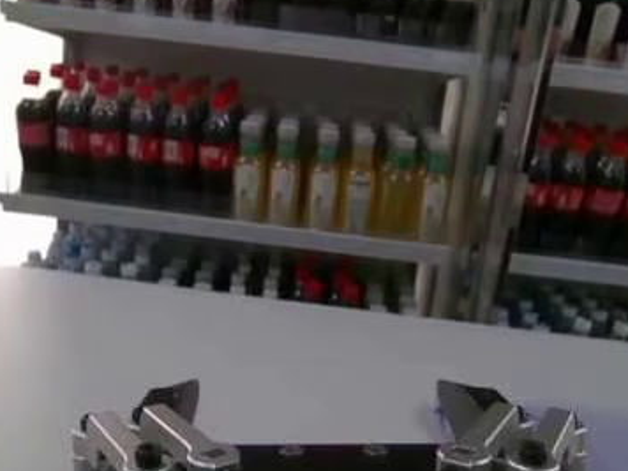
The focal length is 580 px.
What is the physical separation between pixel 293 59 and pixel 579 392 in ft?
3.514

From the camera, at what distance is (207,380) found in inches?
17.95

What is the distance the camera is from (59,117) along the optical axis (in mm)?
1095

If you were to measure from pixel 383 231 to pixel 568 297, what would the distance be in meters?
0.513

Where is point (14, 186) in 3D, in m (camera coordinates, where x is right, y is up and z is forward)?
(-0.616, 0.101, 1.164)

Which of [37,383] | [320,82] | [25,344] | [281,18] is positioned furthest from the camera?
[320,82]

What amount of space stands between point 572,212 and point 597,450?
832 millimetres

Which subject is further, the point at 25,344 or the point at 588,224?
the point at 588,224

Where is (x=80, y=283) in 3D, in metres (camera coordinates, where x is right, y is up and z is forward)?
(-0.246, -0.050, 0.596)

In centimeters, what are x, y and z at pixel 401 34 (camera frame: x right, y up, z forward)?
(16.1, 37.5, 110.6)

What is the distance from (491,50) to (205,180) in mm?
582

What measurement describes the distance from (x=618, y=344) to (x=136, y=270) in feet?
2.912

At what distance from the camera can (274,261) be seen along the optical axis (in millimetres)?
1344

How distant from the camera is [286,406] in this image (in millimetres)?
437

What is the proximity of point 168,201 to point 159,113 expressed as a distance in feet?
0.560

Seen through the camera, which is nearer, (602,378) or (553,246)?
(602,378)

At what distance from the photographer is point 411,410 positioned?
0.455m

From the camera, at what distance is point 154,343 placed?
1.636 ft

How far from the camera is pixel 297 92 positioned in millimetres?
1414

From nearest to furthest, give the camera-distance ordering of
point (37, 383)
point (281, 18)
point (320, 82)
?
point (37, 383), point (281, 18), point (320, 82)

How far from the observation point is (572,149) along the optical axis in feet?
3.737

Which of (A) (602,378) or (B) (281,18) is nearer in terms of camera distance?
(A) (602,378)

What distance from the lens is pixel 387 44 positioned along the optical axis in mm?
1060
